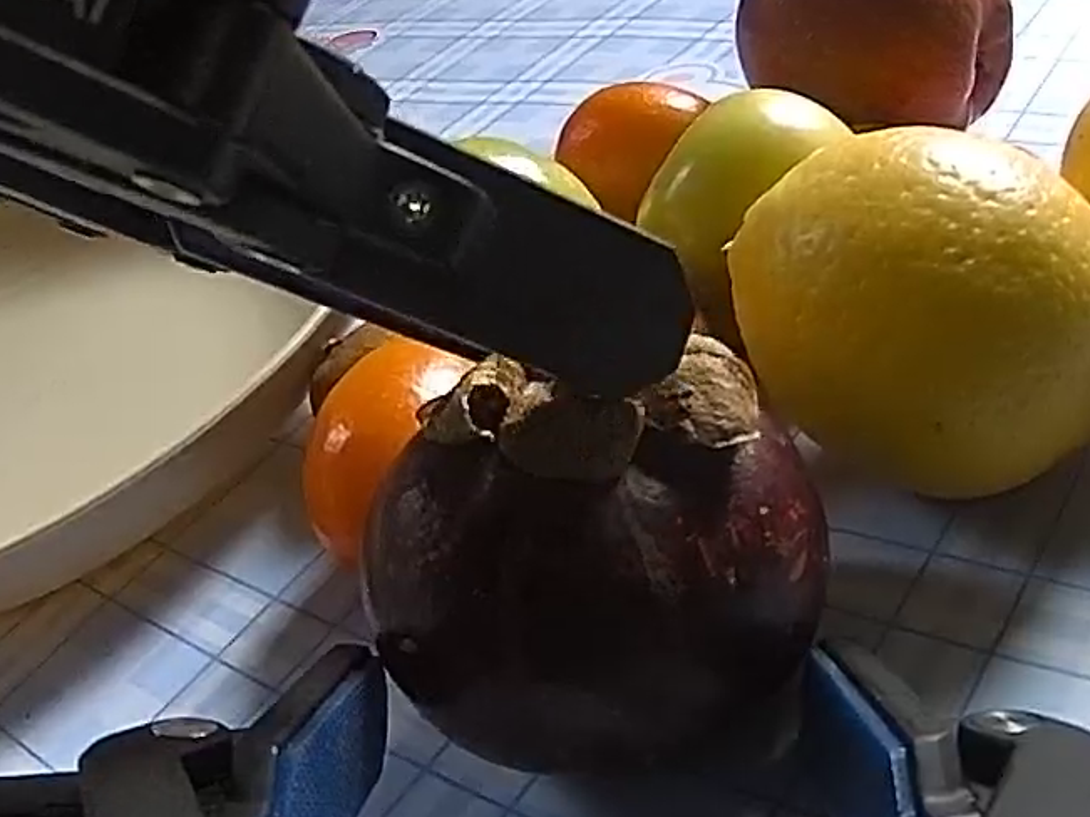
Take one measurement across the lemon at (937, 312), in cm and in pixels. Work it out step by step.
Real span ≈ 5.8 cm
Endpoints: (794, 169), (1072, 447)
Span in pixels = √((1072 − 794)² + (447 − 169)²) = 393 px
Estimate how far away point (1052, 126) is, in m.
0.300
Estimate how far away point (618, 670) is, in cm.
11.7
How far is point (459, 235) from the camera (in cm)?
11.1
